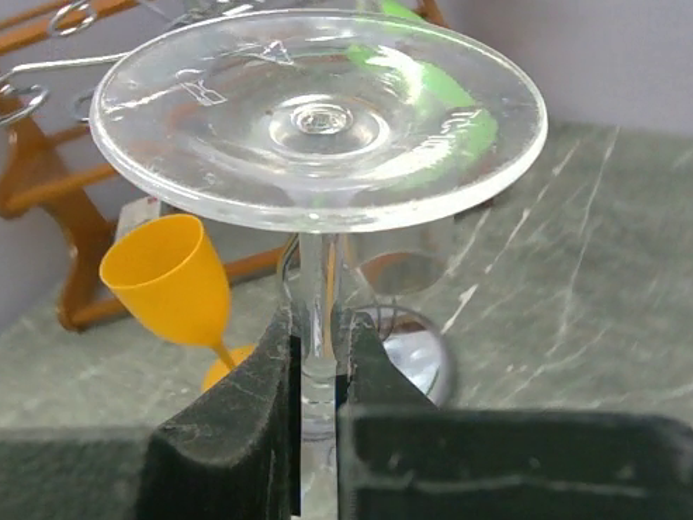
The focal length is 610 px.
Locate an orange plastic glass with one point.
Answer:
(169, 281)

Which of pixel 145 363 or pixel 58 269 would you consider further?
pixel 58 269

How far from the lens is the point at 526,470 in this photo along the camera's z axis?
33mm

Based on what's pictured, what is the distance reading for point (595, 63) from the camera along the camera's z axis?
64.7 centimetres

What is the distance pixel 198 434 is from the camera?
74mm

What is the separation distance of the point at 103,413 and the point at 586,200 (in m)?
0.516

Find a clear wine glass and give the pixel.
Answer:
(318, 113)

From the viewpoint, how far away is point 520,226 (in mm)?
603

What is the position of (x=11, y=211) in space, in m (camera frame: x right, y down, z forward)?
(-0.342, -0.050, 0.624)

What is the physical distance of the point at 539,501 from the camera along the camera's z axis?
0.032 meters

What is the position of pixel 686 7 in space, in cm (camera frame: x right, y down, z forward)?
(31.7, -23.5, 55.5)

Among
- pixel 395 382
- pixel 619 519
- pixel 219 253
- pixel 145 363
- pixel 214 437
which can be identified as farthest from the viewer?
pixel 219 253

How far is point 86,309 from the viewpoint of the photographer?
678 mm

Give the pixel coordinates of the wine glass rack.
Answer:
(17, 97)

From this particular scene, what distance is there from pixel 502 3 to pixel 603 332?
0.390 meters

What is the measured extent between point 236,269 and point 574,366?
35.9 centimetres

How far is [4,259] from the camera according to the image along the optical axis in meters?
0.744

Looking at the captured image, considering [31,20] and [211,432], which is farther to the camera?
[31,20]

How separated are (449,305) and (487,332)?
0.048 meters

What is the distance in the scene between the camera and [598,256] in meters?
0.545
